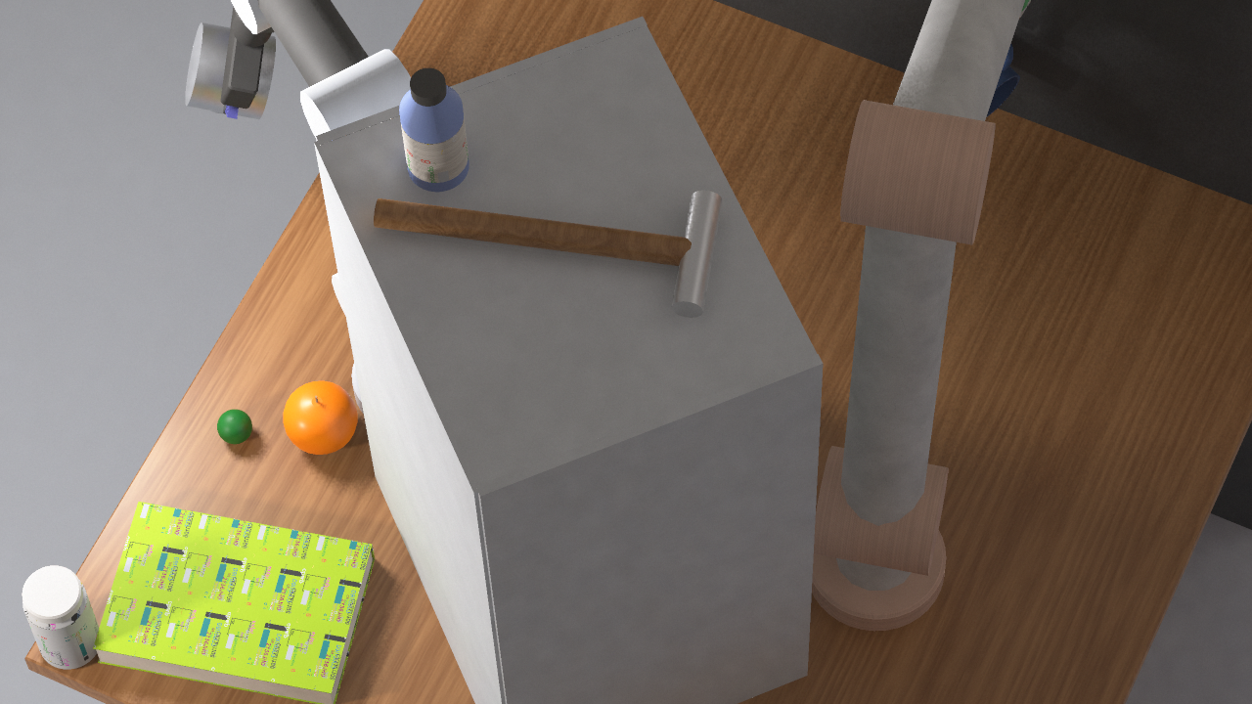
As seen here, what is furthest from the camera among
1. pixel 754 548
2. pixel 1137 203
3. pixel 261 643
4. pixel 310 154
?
pixel 310 154

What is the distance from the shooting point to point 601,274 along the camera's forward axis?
3085mm

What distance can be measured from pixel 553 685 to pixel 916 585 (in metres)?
0.434

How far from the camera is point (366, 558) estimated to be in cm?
363.1

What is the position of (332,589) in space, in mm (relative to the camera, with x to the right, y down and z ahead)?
(-292, 235, 3615)

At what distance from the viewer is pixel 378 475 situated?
12.080ft

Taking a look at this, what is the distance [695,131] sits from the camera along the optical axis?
124.12 inches

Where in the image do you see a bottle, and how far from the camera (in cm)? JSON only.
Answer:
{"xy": [433, 132], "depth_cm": 304.9}

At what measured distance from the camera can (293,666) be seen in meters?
3.575

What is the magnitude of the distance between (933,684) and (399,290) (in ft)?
2.633

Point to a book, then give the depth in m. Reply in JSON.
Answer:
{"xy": [235, 603], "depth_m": 3.610}

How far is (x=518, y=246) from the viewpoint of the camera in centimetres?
310.0

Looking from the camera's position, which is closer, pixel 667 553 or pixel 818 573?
pixel 667 553

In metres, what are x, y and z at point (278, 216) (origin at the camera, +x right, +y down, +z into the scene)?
(-0.447, -0.174, 4.681)

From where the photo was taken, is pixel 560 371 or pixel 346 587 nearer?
pixel 560 371

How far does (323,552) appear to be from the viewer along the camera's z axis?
3635 mm

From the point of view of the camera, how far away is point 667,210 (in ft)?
10.218

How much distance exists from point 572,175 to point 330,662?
681 millimetres

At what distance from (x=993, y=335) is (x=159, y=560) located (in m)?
0.886
